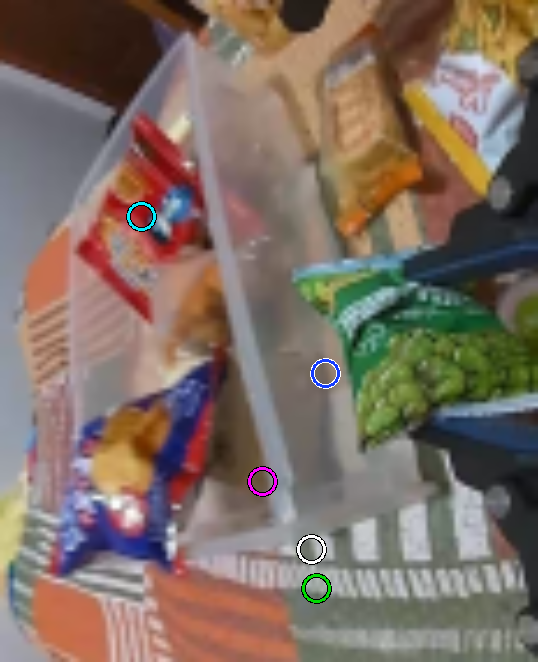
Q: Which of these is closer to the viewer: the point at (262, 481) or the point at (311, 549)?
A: The point at (262, 481)
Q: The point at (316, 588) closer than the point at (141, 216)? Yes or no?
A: Yes
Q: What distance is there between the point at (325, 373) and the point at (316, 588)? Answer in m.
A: 0.12 meters
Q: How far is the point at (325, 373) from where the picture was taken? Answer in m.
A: 0.14 meters
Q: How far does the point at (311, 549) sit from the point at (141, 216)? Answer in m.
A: 0.19 meters
